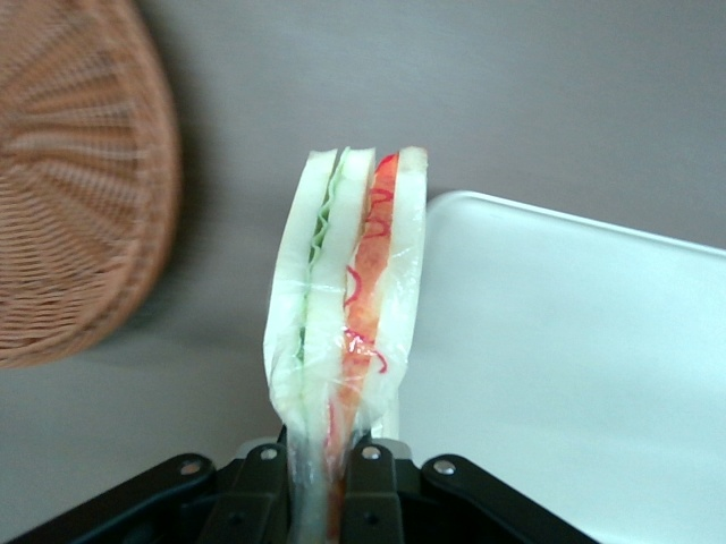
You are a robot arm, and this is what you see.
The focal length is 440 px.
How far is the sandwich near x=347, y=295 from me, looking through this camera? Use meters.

Depth: 0.135 m.

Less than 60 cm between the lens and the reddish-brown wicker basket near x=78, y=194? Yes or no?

yes

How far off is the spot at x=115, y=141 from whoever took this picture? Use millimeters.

Looks like 279 mm.

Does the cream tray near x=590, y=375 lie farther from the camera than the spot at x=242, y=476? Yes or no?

yes

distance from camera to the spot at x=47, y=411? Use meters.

Close to 0.368 m.

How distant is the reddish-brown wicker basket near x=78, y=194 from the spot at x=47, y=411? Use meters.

Just about 0.201 m.

